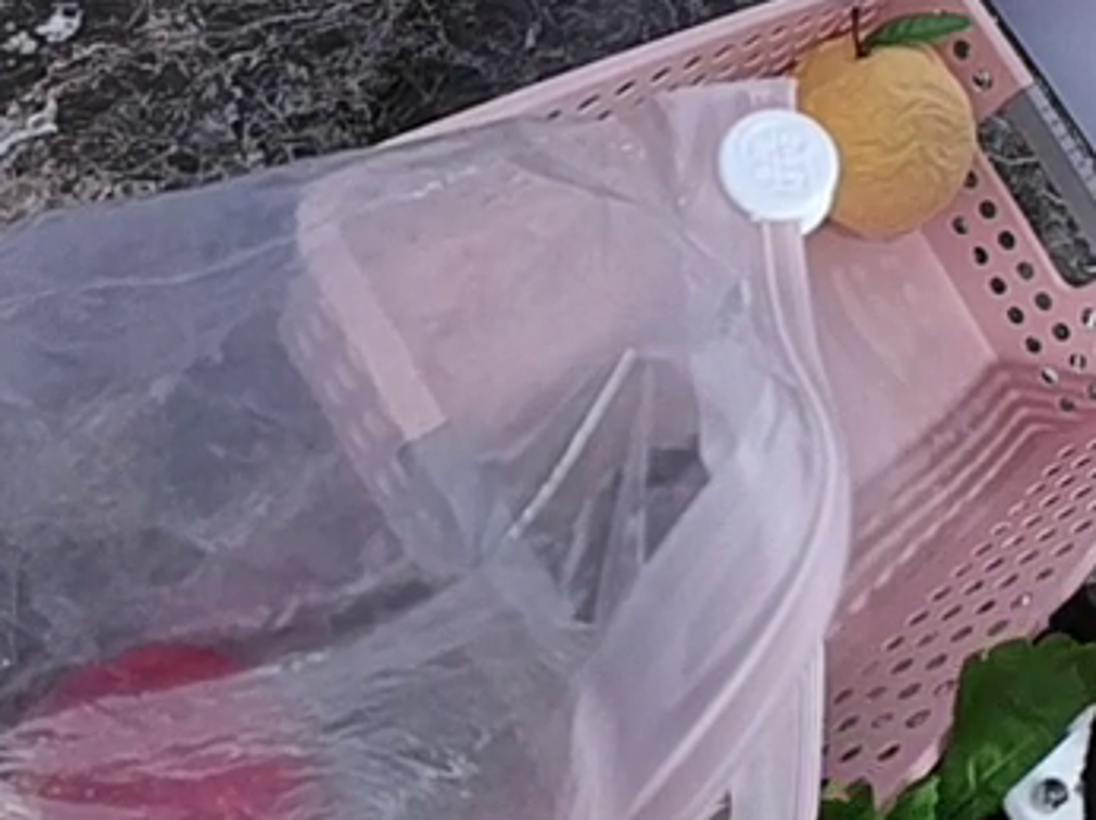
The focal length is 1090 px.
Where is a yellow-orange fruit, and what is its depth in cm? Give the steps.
Location: (888, 137)
Edges: (881, 28), (897, 236)
Size in the image = sqrt((897 - 881)**2 + (236 - 28)**2) = 209 px
Actual size ~ 7.8 cm
Depth = focal length * actual size / size in the image = 1090 * 7.8 / 209 = 40.7 cm
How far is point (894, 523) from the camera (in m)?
0.389
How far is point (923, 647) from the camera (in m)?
0.338
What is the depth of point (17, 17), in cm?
30.8
